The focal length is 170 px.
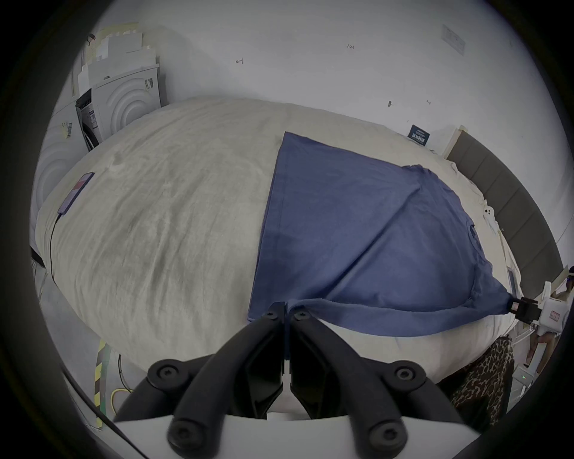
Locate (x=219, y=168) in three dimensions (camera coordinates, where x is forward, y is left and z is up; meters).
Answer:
(0.301, 0.132, 0.119)

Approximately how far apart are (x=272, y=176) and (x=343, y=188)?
139 millimetres

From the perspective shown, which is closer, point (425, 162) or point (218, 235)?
point (218, 235)

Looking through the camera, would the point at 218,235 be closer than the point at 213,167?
Yes

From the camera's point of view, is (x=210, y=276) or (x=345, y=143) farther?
(x=345, y=143)

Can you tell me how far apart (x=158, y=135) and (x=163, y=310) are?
0.544 m

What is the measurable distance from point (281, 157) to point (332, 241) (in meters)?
0.220

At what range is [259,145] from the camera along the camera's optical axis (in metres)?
0.372

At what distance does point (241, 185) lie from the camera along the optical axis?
27.9 cm

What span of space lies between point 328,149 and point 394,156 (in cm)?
30.5

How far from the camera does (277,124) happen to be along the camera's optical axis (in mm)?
487

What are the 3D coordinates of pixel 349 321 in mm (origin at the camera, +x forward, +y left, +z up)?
(162, -69, -101)

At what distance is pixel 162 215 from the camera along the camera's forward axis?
0.218 metres

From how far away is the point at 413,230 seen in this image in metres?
0.281

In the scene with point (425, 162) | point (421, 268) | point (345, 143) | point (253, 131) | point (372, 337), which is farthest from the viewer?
point (425, 162)

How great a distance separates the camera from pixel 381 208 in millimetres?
299

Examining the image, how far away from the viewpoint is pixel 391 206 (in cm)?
30.6

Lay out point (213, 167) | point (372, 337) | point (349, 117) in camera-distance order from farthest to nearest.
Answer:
point (349, 117), point (213, 167), point (372, 337)

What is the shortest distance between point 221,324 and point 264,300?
2.14 inches

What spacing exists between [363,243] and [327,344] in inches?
8.03

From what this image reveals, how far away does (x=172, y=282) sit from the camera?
165 millimetres

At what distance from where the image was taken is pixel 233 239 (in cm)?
21.5

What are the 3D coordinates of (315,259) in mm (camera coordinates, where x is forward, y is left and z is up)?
(214, -36, -39)
